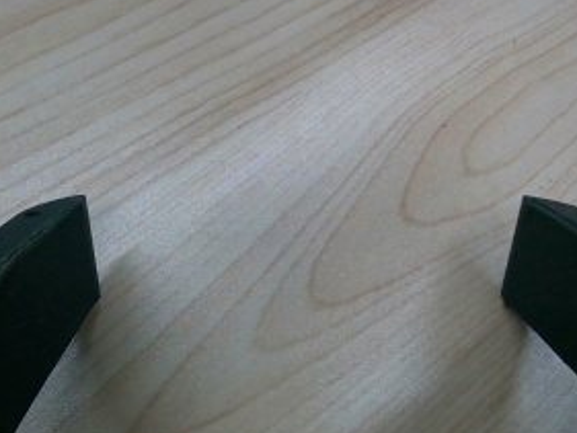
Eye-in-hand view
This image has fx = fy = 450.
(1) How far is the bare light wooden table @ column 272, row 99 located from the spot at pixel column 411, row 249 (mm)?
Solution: 53
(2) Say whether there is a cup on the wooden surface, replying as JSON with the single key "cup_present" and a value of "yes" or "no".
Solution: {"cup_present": "no"}
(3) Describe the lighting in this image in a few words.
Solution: Dim, with a soft pale sheen.
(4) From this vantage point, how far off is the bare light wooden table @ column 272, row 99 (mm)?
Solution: 120
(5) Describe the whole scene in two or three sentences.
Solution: A pale wooden surface with curving, darker grain lines fills the view. Two dark gripper fingers reach in from the left and right edges, casting soft shadows on the wood. Nothing is lying between them.
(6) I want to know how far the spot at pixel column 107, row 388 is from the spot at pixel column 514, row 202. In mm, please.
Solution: 101
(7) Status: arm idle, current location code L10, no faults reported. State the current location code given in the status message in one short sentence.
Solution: The current location code is L10.
